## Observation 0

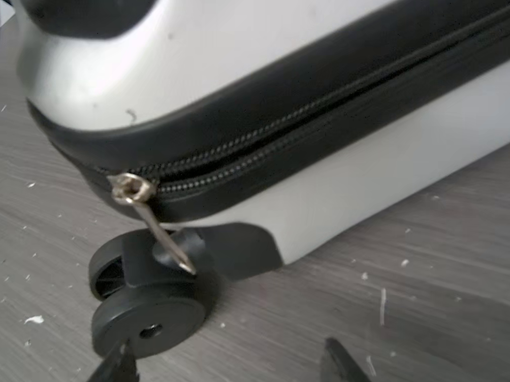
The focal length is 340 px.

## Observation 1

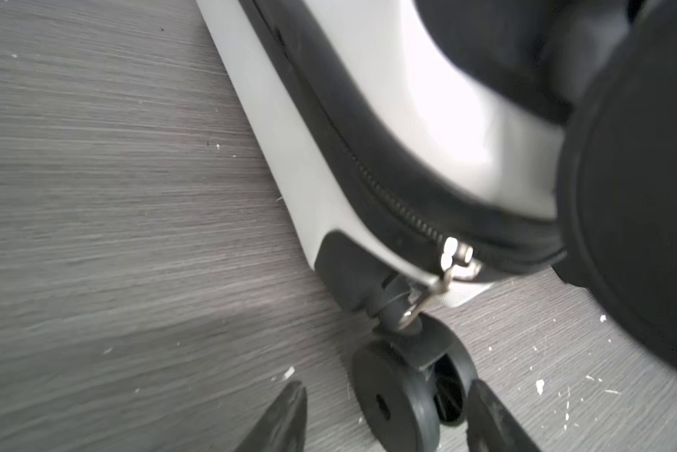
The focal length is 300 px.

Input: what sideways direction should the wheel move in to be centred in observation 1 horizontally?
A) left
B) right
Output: A)
